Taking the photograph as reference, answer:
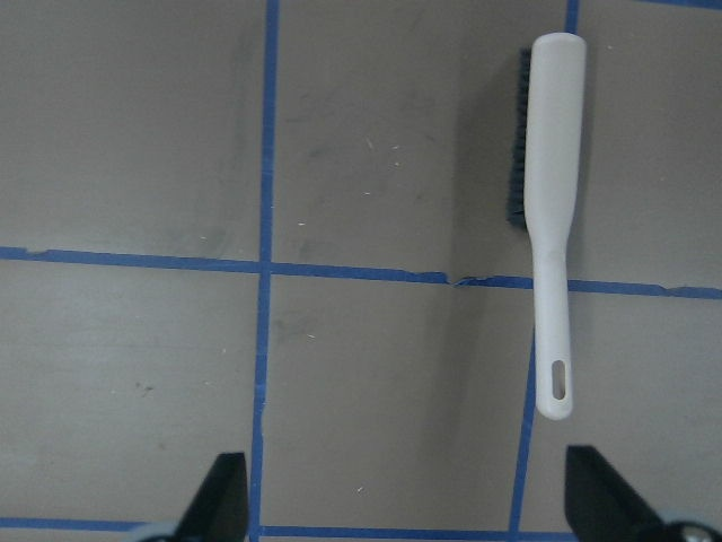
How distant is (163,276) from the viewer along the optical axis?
1.400 feet

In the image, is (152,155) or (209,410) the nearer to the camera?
(152,155)

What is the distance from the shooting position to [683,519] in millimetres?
493

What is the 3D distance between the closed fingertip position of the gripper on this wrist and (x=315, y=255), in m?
0.285

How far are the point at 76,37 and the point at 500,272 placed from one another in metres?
0.380

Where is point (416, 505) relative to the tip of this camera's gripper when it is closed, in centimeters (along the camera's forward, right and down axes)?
(31.3, 3.7, 15.2)

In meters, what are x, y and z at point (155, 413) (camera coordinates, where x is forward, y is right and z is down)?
(0.445, -0.176, 0.120)

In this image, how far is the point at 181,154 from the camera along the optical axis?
16.22 inches

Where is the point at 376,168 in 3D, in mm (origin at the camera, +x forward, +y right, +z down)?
(423, 11, -84)

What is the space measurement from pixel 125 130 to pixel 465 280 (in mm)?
297

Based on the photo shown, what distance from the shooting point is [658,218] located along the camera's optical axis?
44.4cm

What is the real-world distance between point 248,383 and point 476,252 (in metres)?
0.222

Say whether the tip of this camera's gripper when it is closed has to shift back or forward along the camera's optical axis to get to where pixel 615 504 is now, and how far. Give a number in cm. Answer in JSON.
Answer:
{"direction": "back", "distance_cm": 4.5}

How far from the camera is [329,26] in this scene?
1.323 ft

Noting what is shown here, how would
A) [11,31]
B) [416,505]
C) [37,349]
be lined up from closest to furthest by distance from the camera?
[11,31] < [37,349] < [416,505]

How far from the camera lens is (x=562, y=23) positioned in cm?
41.2

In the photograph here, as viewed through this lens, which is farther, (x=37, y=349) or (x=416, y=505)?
(x=416, y=505)

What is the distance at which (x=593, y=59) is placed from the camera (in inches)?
16.49

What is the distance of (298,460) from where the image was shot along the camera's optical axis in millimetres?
460

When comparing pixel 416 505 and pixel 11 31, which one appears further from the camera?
pixel 416 505

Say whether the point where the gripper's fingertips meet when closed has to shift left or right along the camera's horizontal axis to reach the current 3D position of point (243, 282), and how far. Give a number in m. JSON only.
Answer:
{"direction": "left", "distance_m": 0.111}

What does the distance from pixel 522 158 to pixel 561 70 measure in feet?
0.265

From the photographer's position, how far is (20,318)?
42.5 centimetres

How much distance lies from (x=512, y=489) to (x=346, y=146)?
0.339 m

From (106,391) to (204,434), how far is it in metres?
0.089

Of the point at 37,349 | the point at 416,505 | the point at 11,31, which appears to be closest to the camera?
the point at 11,31

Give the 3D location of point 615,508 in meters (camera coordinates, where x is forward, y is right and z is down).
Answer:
(0.116, 0.056, 0.052)
